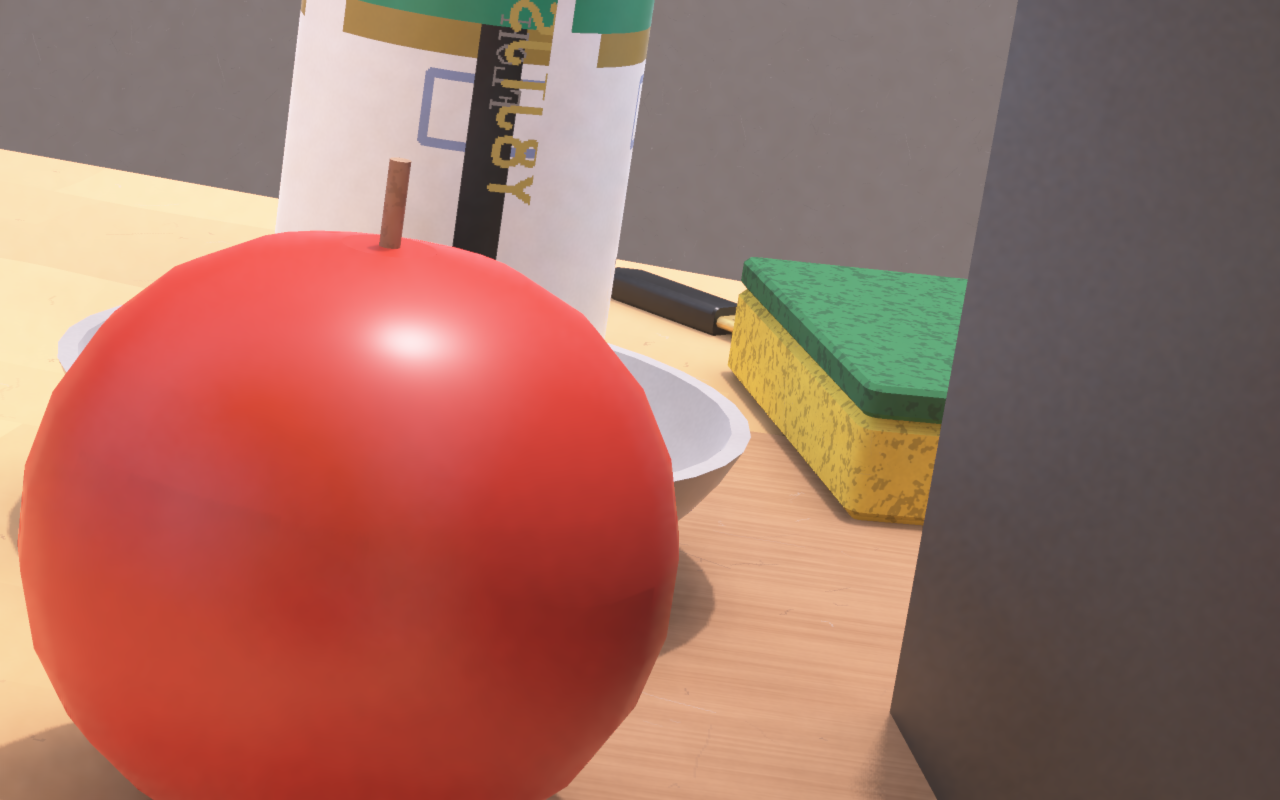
Question: Looking at this photo, what's the depth of the plug at (674, 301)? Tell me briefly.
Answer: Roughly 0.625 m.

Question: I want to know how far pixel (439, 46) is from the camera. Answer in a sentence.
Answer: It's roughly 0.520 m from the lens.

Question: Pixel (209, 780) closer than 0.6 m to the lens? Return a boolean.
Answer: true

Question: I need to know which of pixel (1089, 193) and pixel (607, 35) is farther from the camera. Answer in a sentence.
Answer: The more distant is pixel (607, 35).

Question: Give me the depth of pixel (1047, 125). Tell me briefly.
Answer: Looks like 0.360 m.

Question: Find the distance between pixel (210, 386) and the camera. Answer in a sentence.
Answer: It's about 0.302 m away.

Question: For this image, determine the depth of pixel (1003, 167). Answer in a sentence.
Answer: I'd say 0.379 m.

